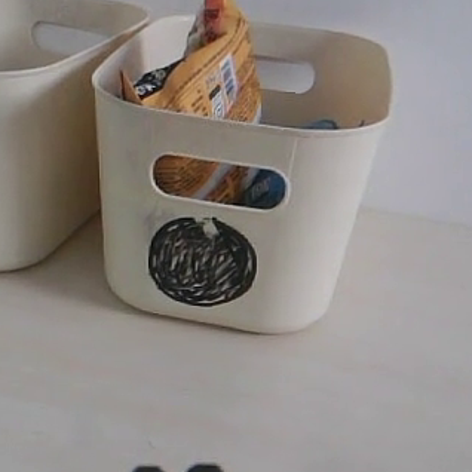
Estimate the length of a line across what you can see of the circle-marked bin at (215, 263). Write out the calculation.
Actual size: about 15.9 cm
Edge pixels: (101, 157), (365, 191)
Apparent size = sqrt((365 - 101)^2 + (191 - 157)^2) = 266 px
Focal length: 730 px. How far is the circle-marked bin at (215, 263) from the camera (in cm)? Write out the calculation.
Depth = focal length * actual size / apparent size = 730 * 15.9 / 266 = 43.6 cm
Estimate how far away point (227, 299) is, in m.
0.463
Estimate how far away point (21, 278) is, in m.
0.518
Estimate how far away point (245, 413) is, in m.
0.414
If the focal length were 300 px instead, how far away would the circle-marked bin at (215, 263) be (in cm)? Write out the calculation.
Depth = focal length * actual size / apparent size = 300 * 15.9 / 266 = 17.9 cm
